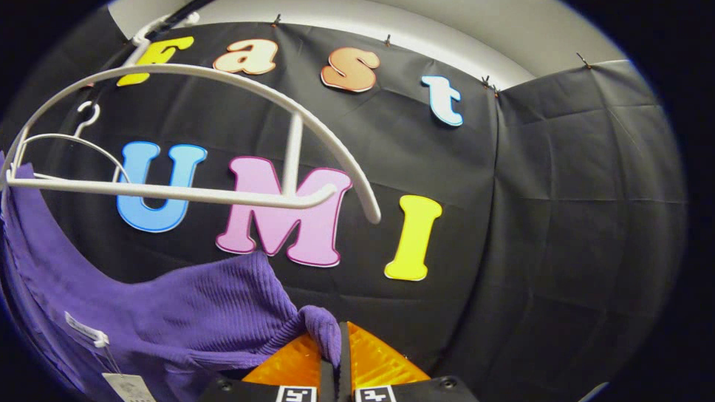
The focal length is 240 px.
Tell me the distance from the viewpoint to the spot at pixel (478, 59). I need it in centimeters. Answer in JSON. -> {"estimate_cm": 121.2}
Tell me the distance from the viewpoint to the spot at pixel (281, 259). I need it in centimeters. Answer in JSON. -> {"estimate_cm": 59.1}
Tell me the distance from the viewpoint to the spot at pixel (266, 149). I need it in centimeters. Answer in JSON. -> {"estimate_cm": 61.6}
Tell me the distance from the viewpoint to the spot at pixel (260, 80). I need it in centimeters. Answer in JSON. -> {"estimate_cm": 63.2}
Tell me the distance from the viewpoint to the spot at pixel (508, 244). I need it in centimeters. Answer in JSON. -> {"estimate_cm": 75.0}
